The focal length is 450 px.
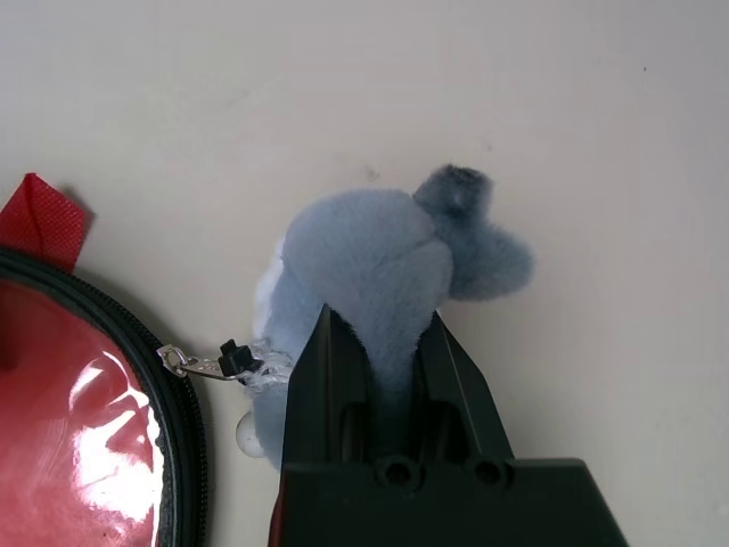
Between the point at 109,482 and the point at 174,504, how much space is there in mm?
25

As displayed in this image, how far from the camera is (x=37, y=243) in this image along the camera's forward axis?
0.537ft

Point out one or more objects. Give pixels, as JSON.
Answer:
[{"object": "grey plush charm", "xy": [376, 262]}]

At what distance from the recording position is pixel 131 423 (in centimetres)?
15.4

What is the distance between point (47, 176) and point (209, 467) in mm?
123

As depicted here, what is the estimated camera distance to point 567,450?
0.17 metres

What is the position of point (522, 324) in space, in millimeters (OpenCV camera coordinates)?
(63, 20, 172)

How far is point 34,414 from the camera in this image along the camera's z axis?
0.15m

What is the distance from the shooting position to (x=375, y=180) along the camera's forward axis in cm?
16.9

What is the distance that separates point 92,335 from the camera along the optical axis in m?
0.16

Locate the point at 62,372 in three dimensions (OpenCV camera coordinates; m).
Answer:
(-0.103, 0.034, 0.155)

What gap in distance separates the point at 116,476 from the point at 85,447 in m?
0.01

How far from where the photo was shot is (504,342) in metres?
0.17

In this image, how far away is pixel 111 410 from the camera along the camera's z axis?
15.4cm

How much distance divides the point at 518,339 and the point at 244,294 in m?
0.10
